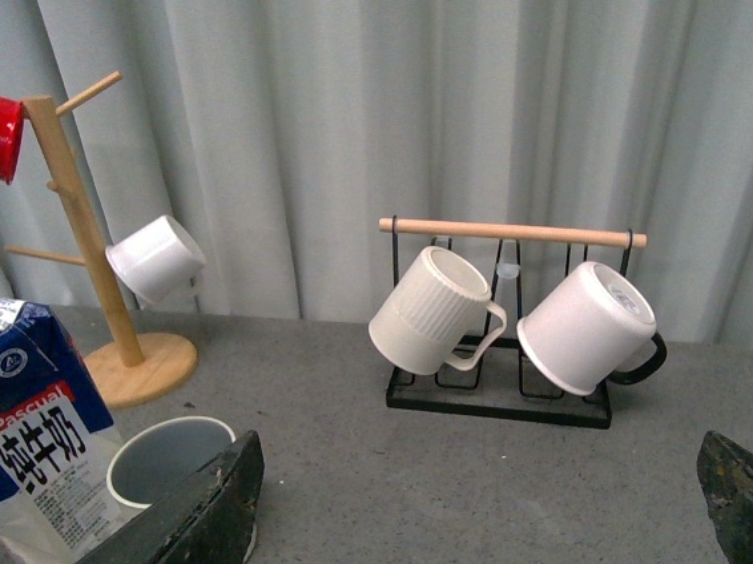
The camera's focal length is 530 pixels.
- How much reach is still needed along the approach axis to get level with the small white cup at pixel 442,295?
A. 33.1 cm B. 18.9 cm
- A
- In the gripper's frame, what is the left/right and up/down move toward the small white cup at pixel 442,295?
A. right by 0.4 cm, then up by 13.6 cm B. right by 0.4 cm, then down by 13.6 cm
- B
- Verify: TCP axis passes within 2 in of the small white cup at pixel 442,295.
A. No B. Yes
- A
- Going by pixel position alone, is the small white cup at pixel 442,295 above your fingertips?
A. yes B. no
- A
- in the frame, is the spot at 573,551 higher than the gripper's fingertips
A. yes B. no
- B
